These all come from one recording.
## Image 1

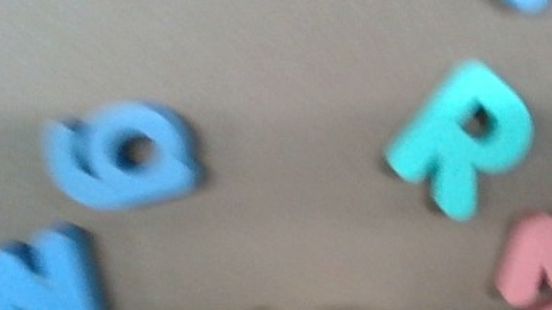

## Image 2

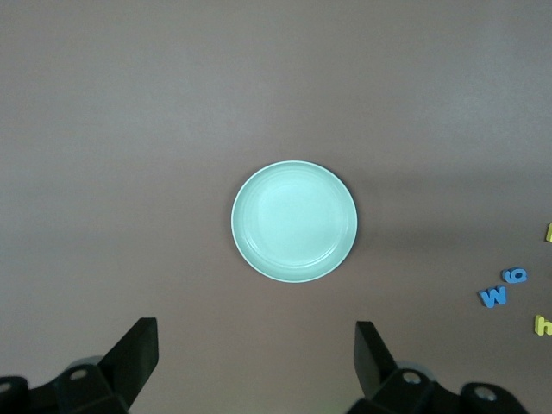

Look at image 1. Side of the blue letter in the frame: right.
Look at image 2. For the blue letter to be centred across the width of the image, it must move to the left.
